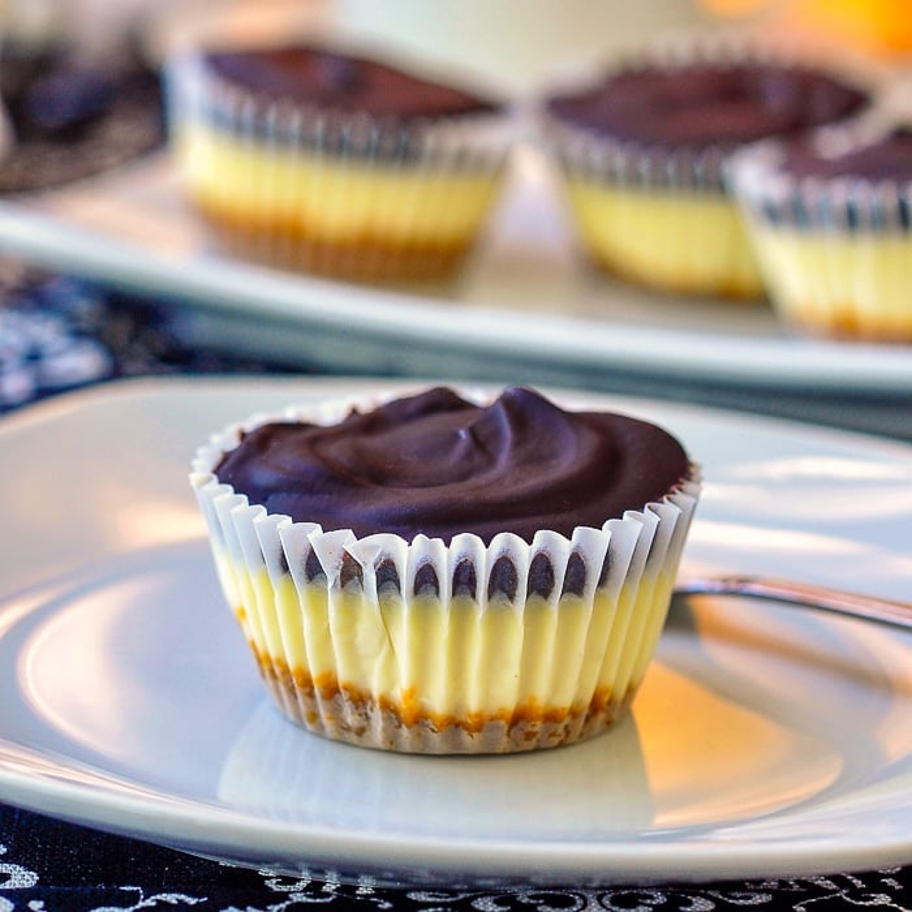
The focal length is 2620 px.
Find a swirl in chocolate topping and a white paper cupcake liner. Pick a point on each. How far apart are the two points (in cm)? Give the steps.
Swirl in chocolate topping: pixel (459, 465), depth ≈ 36.8 cm
White paper cupcake liner: pixel (446, 618), depth ≈ 35.8 cm
Gap across the image ≈ 2.1 cm
Depth gap = 36.8 - 35.8 = 1.0 cm
Total distance = sqrt(gap across the image^2 + depth gap^2) = sqrt(2.1^2 + 1.0^2) = 2.3 cm
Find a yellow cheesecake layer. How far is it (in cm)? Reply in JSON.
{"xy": [450, 654], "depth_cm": 35.9}
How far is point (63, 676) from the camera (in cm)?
37.5
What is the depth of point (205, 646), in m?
0.39
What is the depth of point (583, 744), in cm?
36.8
